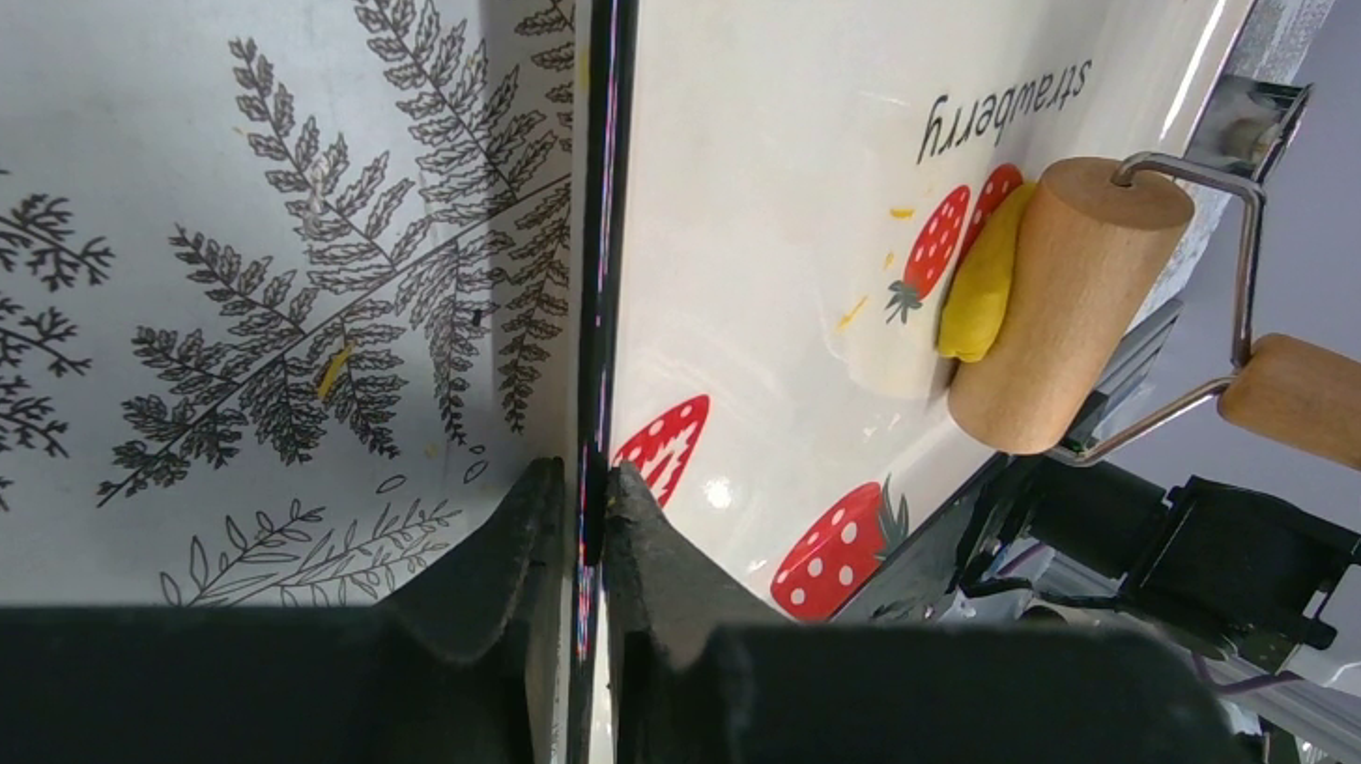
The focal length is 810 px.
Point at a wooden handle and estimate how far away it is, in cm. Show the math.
Pixel: (1300, 398)
Edge pixels: (1295, 447), (1330, 351)
Size in the image = √((1330 − 1295)² + (447 − 351)²) = 102 px
Actual size ≈ 3.0 cm
Depth = focal length × actual size / size in the image = 810 × 3.0 / 102 = 23.8 cm
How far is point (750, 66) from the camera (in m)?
0.14
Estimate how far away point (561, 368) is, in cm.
13.9
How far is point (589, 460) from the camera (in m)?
0.14
